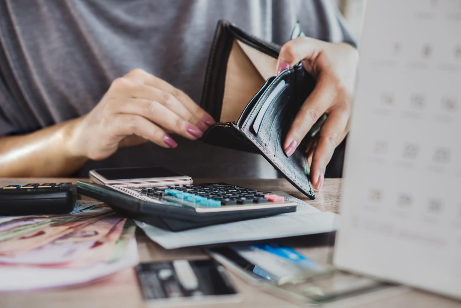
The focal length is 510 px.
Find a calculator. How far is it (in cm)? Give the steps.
Location: (188, 203)
Edges: (79, 192), (294, 207)
Size in the image = sqrt((294 - 79)**2 + (207 - 192)**2) = 216 px
Physical size ~ 17.7 cm
Depth = focal length * physical size / size in the image = 510 * 17.7 / 216 = 41.8 cm
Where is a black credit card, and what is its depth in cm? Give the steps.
Location: (185, 282)
Edges: (138, 278), (233, 286)
Size in the image = sqrt((233 - 138)**2 + (286 - 278)**2) = 95 px
Physical size ~ 6.1 cm
Depth = focal length * physical size / size in the image = 510 * 6.1 / 95 = 32.7 cm
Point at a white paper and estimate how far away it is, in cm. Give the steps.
Location: (249, 227)
Edges: (151, 238), (338, 216)
Size in the image = sqrt((338 - 151)**2 + (238 - 216)**2) = 188 px
Physical size ~ 14.9 cm
Depth = focal length * physical size / size in the image = 510 * 14.9 / 188 = 40.4 cm
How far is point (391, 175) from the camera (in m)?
0.324
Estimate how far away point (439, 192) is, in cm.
31.3
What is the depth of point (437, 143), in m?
0.312
